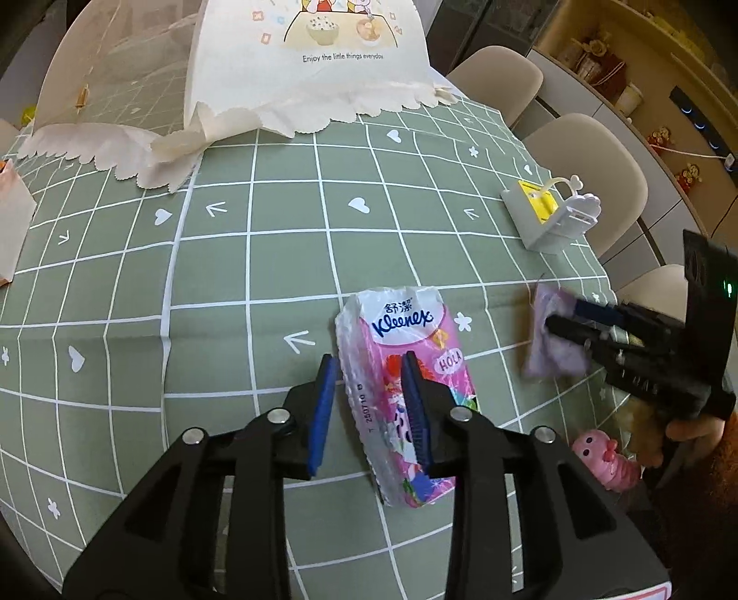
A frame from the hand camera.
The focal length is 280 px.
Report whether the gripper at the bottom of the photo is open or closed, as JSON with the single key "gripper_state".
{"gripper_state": "open"}
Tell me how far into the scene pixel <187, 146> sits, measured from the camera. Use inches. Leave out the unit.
5.9
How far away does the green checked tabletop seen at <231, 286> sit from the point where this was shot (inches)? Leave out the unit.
5.6
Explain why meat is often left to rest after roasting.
Resting lets the juices settle back through the meat, so less runs out when it is carved.
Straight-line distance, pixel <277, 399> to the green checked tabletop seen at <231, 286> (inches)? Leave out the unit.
2.6
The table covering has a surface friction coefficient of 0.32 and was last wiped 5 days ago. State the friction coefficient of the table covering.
The table covering's friction coefficient is 0.32.
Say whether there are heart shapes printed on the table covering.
Yes, there are hearts.
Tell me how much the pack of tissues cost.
I can't tell what the tissues cost from a photo.
